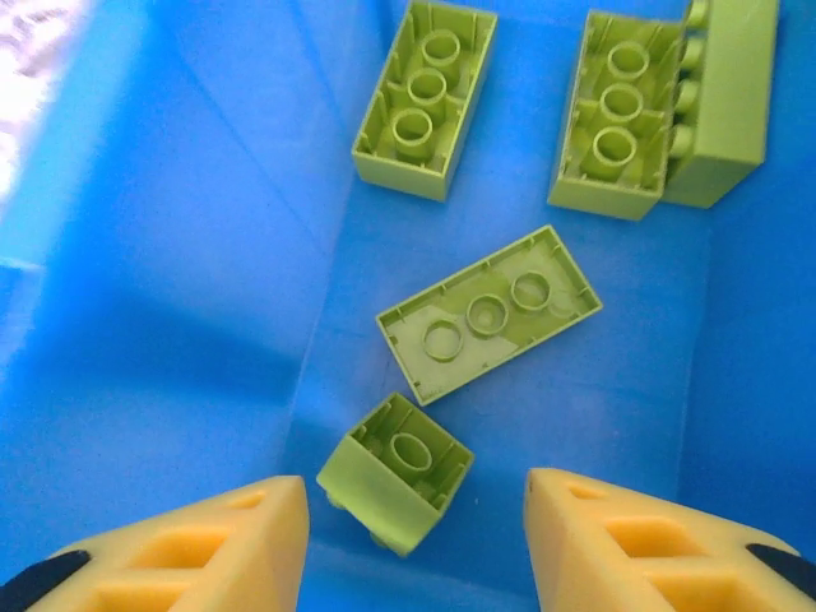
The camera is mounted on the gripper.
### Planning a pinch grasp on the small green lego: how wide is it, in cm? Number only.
3.2

